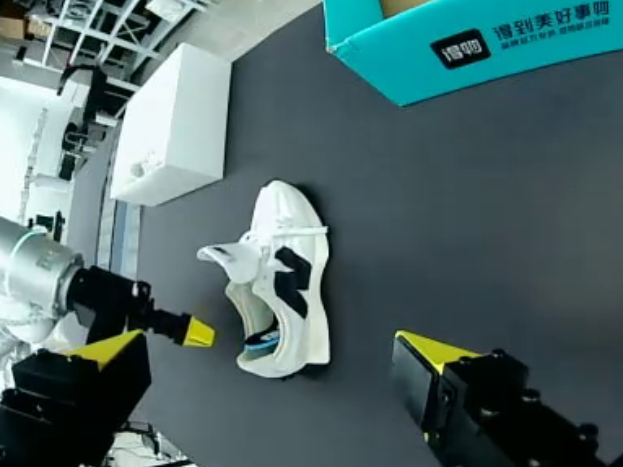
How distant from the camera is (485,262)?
0.34 m

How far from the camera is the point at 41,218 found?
300.5 centimetres

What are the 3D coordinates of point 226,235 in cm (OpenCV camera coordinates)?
(-16.8, 0.4, 66.6)

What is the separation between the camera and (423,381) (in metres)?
0.09

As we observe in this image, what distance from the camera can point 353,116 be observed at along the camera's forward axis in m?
0.49

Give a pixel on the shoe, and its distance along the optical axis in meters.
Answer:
(288, 283), 0.447 meters

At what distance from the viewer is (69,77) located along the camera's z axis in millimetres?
2712

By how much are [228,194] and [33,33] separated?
5.06m

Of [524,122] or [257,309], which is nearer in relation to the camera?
[524,122]

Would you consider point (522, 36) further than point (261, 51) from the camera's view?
No

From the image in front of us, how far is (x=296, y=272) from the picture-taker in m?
0.46

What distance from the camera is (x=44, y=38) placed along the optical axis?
320.4 centimetres

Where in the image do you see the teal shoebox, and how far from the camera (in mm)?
[506, 31], 258 mm

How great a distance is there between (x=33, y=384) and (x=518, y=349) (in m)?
0.39

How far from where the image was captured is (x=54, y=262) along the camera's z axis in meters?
0.32

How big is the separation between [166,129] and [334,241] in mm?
409

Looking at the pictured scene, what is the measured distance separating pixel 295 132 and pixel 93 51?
5.22 meters

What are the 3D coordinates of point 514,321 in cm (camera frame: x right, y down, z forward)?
(22.0, 9.6, 31.3)

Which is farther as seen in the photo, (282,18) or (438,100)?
(282,18)
